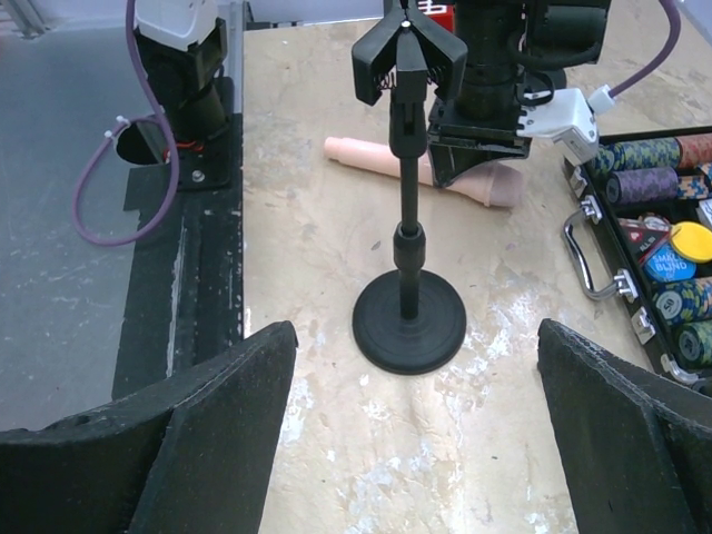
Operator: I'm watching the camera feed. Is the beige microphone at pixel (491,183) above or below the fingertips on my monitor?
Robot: Above
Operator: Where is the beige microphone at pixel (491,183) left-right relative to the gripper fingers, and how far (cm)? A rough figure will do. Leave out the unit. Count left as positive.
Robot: -8
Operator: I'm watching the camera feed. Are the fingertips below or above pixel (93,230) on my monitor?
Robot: Below
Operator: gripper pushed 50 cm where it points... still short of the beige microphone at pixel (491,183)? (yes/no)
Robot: No
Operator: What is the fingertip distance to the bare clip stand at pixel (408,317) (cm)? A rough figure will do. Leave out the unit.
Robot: 31
